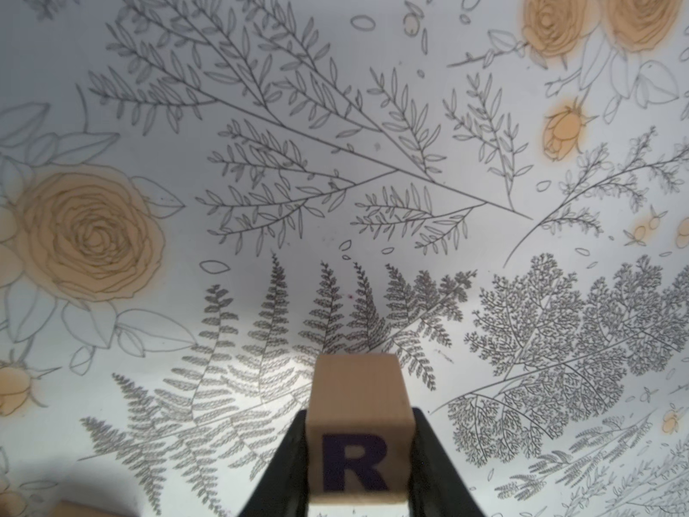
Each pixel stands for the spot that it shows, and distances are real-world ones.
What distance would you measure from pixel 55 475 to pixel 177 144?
0.12m

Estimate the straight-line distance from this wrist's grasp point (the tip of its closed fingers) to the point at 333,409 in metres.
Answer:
0.02

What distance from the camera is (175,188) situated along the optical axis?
95 millimetres

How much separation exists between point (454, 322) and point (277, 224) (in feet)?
0.28

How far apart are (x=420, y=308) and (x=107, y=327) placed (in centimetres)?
11.4

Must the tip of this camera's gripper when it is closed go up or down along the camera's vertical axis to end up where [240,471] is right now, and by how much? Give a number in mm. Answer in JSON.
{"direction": "down", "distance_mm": 33}

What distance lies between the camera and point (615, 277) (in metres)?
0.14

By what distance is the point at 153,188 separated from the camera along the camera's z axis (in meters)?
0.09

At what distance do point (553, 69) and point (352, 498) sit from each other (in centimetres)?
15.6

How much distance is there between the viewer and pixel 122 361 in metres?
0.10

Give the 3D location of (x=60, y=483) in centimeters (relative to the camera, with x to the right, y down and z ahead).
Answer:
(-10.3, 7.7, 11.0)

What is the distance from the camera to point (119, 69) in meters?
0.09

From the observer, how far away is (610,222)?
13.0 centimetres

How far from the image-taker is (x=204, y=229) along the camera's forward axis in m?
0.10

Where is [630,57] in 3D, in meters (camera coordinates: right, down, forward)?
(0.116, -0.077, 0.113)

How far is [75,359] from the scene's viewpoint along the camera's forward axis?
0.331 feet

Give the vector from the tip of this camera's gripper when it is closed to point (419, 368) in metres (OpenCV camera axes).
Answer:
(0.030, -0.004, 0.033)

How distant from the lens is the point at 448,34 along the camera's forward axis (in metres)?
0.10

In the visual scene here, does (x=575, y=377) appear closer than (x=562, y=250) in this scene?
No

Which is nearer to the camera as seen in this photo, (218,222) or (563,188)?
(218,222)

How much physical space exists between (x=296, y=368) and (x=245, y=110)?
89mm

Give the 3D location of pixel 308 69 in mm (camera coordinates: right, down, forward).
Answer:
(-11, -57, 94)

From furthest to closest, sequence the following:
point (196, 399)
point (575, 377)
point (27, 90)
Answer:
point (575, 377) > point (196, 399) > point (27, 90)

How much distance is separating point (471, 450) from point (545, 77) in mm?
161

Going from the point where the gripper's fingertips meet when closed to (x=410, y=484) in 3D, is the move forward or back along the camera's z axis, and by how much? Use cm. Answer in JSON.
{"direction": "back", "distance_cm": 3.2}

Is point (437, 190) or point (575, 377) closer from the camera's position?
point (437, 190)

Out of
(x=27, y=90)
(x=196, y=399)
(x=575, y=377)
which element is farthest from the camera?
(x=575, y=377)
